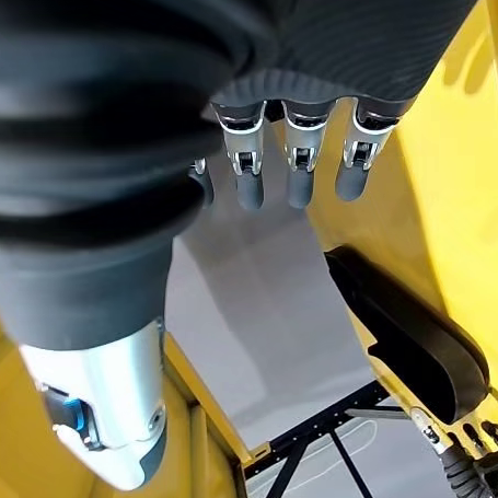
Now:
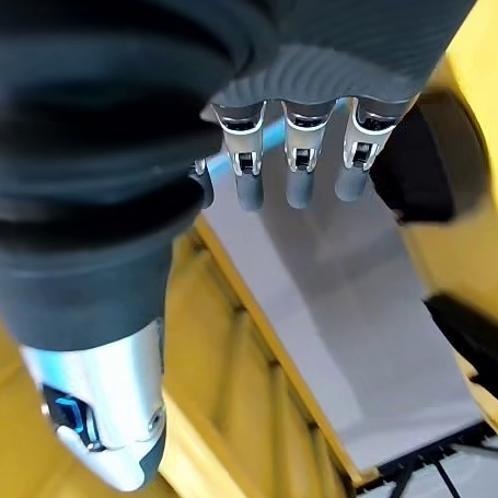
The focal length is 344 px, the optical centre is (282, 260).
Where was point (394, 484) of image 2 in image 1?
[287, 460]
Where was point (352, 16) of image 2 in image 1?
on the gripper
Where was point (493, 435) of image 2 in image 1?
[386, 396]
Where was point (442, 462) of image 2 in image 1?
[337, 430]
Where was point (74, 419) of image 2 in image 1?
on the gripper
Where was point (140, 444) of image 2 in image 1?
on the gripper
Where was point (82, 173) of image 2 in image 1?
on the gripper
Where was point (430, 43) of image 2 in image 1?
on the gripper
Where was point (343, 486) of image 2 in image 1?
[230, 471]
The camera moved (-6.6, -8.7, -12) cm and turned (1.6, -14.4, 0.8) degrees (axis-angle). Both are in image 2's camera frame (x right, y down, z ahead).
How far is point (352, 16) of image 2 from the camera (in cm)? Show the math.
Match in image 1: it moves with the camera, so can't triangulate
Depth ≈ 6.8 cm
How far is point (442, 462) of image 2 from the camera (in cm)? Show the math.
Match in image 1: (337, 430)
Lens distortion: small
Corrected for the turn = (337, 430) rotated by (-1.6, 14.4, -0.8) degrees = (436, 455)
Disparity in y = 455 - 462 = -7 px, too small to triangulate
Depth ≈ 87.8 cm
